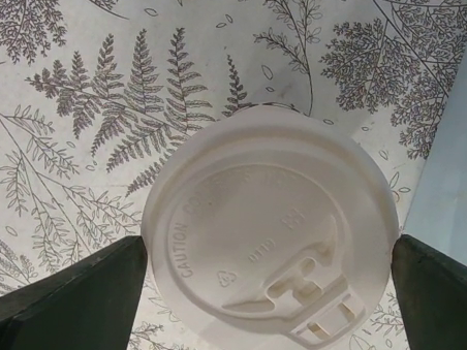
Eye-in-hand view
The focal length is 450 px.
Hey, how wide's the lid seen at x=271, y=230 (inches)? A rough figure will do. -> Approximately 3 in
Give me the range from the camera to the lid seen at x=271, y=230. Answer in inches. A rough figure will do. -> Approximately 6 in
